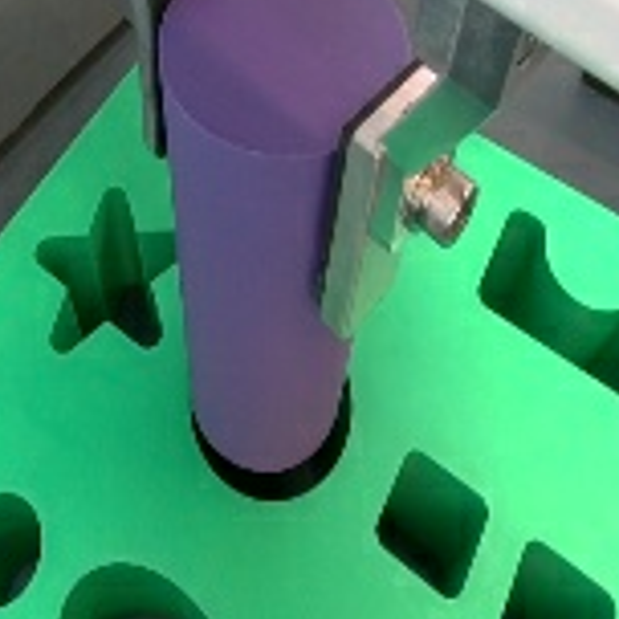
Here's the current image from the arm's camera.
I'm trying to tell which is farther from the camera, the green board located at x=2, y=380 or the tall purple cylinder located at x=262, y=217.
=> The green board
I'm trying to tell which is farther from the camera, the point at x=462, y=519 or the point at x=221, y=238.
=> The point at x=462, y=519
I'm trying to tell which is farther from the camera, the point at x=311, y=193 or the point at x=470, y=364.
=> The point at x=470, y=364
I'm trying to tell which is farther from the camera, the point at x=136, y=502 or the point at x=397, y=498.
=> The point at x=397, y=498
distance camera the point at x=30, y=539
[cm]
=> 21.5cm
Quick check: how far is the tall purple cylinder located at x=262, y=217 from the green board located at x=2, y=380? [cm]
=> 12.1cm
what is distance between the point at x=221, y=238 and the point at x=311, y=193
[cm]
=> 2.2cm
